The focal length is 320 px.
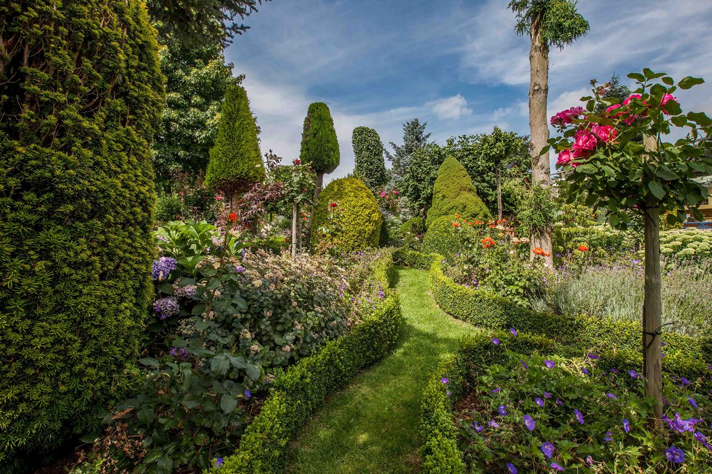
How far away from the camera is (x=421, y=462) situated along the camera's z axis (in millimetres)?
2492

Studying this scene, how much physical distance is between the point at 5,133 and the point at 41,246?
0.66 meters

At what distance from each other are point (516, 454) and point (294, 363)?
2.08m

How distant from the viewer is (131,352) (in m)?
2.43

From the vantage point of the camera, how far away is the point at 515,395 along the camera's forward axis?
8.16ft

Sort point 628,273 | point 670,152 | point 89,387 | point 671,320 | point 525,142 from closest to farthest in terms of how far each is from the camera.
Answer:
point 670,152 < point 89,387 < point 671,320 < point 628,273 < point 525,142

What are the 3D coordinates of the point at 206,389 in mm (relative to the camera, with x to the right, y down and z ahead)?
(-954, 977, 2090)

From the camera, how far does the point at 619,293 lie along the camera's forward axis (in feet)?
14.0

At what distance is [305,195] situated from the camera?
7723 millimetres

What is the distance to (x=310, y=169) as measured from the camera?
32.9 ft

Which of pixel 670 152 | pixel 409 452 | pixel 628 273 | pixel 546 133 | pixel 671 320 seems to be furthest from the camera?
pixel 546 133

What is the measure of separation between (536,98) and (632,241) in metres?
4.65

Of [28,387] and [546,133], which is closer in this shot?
[28,387]

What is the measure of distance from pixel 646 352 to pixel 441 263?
5561 mm

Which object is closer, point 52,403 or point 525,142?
point 52,403

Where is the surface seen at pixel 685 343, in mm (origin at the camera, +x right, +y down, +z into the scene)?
(3519, 1134, 3289)

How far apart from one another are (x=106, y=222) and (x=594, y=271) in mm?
6549

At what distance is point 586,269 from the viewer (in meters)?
5.47

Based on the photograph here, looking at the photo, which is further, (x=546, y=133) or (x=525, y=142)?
(x=525, y=142)

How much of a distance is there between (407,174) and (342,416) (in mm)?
14666

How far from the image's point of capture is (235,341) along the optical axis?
115 inches

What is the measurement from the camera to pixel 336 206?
27.4 ft

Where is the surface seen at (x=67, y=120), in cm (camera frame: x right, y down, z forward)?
(-179, -73, 202)
